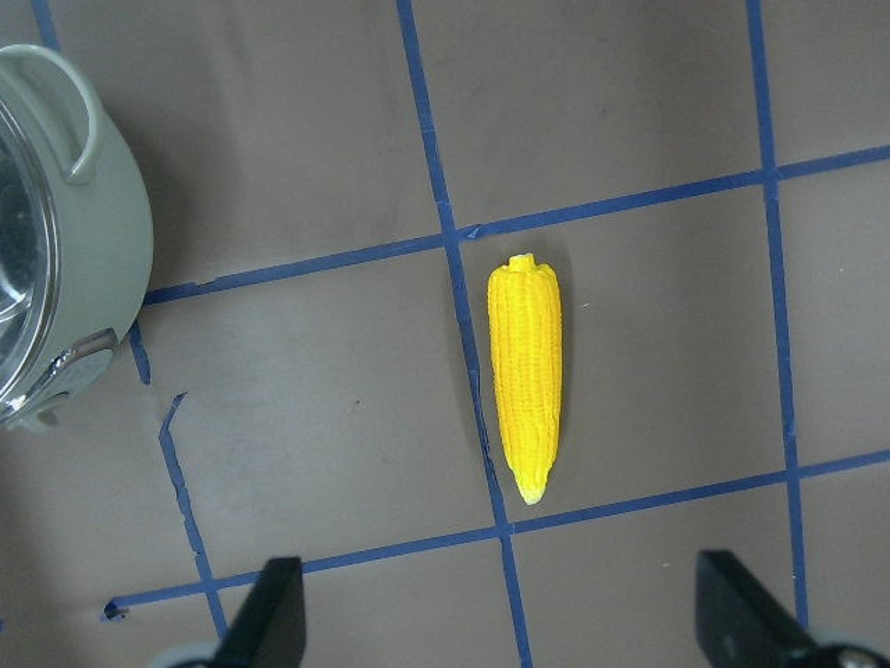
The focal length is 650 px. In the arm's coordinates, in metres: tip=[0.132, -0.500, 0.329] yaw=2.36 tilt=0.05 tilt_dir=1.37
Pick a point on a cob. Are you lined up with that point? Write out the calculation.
Cob: pixel (523, 291)
Spot straight below the gripper: (454, 347)
Gap right in the picture ≈ 0.047 m
Gap up in the picture ≈ 0.045 m
Picture right, in the arm's axes = (cos(yaw), sin(yaw)) = (cos(2.36), sin(2.36)) = (-0.710, 0.704)
Picture up, in the arm's axes = (-sin(yaw), cos(yaw)) = (-0.704, -0.710)
Move = gap right × picture right + gap up × picture up = 0.047 × (-0.710, 0.704) + 0.045 × (-0.704, -0.710) = (-0.065, 0.001) m
Target = tip + move = (0.132, -0.500) + (-0.065, 0.001) = (0.067, -0.499) m
Distance to move = √((-0.065)² + 0.001²) = 0.065 m
Lined up (within 0.02 m)? 0.065 ≥ 0.02, so no
